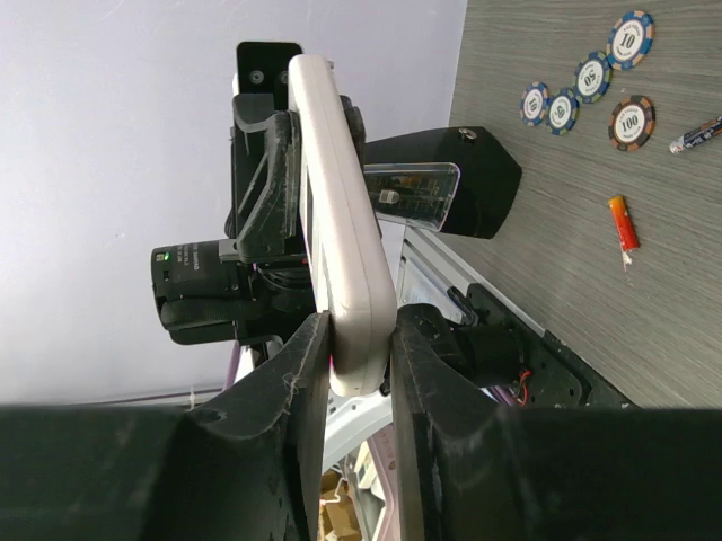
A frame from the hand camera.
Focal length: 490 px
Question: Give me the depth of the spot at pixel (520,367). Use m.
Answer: About 0.474 m from the camera.

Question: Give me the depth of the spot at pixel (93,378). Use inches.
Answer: I'd estimate 28.3 in.

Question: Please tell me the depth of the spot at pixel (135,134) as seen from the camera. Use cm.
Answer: Somewhere near 59.3 cm.

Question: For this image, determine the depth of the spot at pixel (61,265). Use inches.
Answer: Estimated at 25.1 in.

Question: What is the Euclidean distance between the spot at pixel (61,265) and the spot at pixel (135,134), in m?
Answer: They're about 0.201 m apart.

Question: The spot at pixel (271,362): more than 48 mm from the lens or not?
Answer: yes

